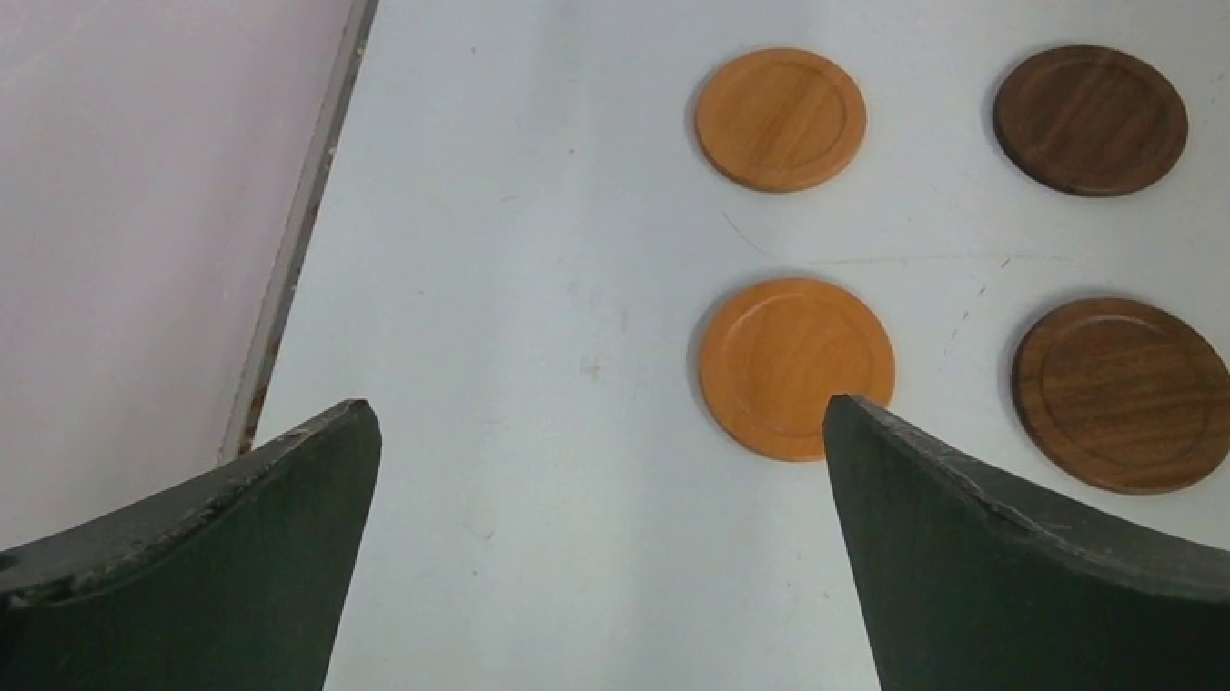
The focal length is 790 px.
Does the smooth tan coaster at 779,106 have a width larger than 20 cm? No.
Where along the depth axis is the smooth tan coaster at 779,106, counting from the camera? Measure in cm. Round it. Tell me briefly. 42 cm, roughly.
